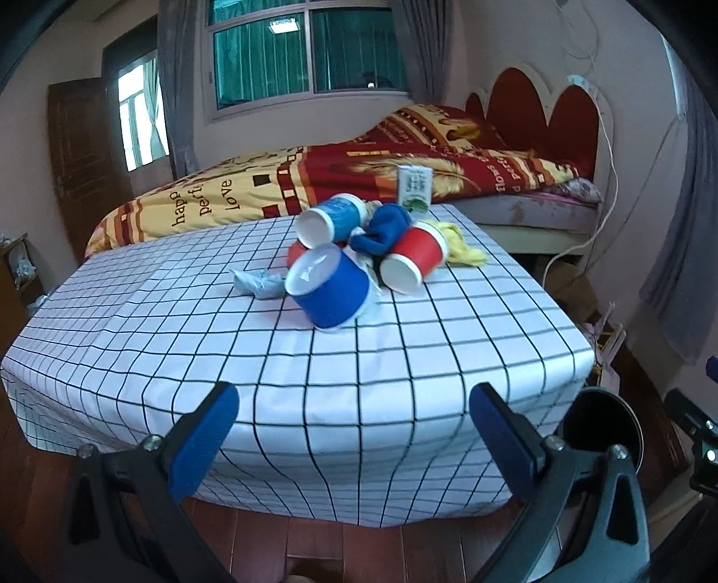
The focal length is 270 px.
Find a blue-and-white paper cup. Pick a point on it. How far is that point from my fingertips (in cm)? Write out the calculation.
Where the fingertips would meet: at (350, 377), depth ≈ 13.1 cm
Blue-and-white paper cup: at (330, 221), depth ≈ 32.0 cm
Ahead = object depth − fingertip depth = 32.0 − 13.1 = 18.9 cm
Right of the fingertips ≈ -2.4 cm
Down from the fingertips ≈ -13.6 cm
Distance = √(ahead² + right² + down²) = √(18.9² + (-2.4)² + (-13.6)²) = 23.4 cm
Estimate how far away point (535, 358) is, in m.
0.225
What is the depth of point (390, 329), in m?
0.285
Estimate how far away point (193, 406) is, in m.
0.217
